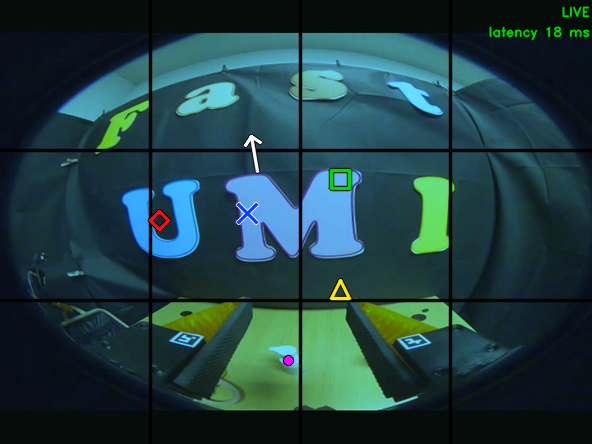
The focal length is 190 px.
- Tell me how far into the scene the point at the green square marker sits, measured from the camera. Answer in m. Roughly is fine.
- Roughly 0.49 metres.
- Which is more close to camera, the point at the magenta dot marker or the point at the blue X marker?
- The point at the magenta dot marker.
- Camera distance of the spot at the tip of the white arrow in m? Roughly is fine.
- Roughly 0.48 metres.
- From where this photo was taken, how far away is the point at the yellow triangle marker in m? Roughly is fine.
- Roughly 0.56 metres.
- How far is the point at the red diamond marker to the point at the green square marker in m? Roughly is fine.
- Roughly 0.60 metres.
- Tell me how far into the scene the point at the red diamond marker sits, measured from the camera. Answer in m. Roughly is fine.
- Roughly 0.51 metres.
